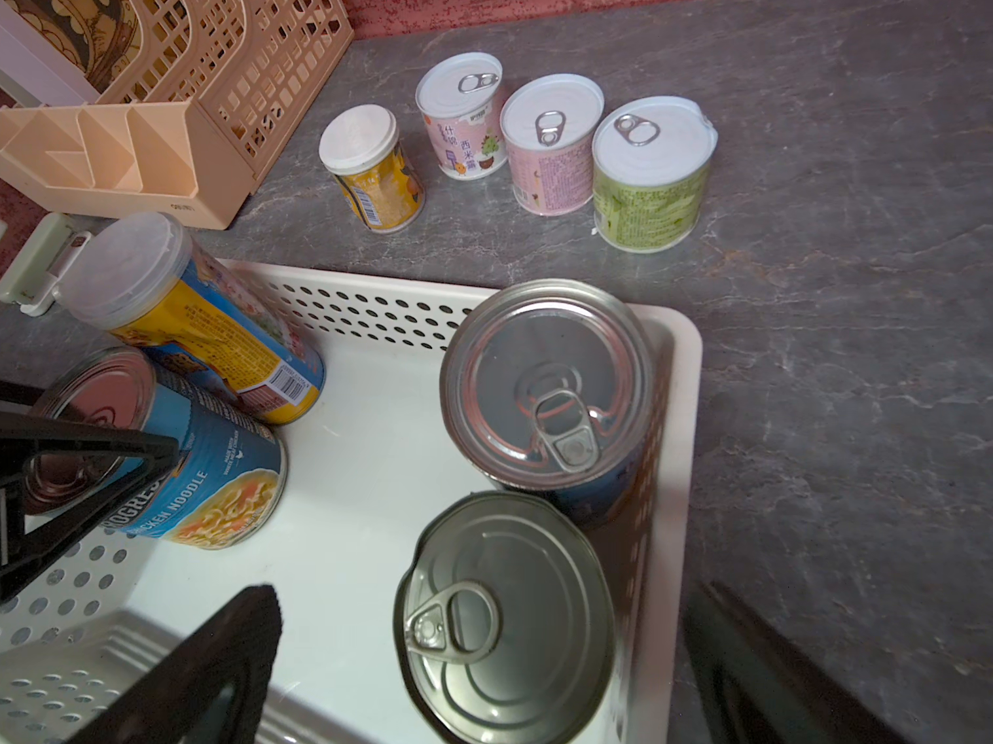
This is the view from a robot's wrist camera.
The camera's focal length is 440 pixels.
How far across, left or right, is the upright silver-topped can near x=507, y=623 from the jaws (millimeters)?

10 mm to the right.

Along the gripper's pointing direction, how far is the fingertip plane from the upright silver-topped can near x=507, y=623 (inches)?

1.2 in along the approach axis.

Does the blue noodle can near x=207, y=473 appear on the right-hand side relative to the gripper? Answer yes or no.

no

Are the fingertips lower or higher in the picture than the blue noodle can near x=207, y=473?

In the picture, the fingertips appear lower than the blue noodle can near x=207, y=473.

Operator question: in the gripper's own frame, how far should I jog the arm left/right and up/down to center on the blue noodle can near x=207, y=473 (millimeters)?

Go 149 mm to the left and 72 mm down.

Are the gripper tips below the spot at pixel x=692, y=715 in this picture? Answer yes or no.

No.

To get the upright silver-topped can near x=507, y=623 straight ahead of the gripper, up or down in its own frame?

It's down.

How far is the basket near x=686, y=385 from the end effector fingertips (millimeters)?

135 mm, roughly.

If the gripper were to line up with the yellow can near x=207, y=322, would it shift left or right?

Easy: left.

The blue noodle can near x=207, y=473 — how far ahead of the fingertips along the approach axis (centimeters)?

12.8 cm ahead.

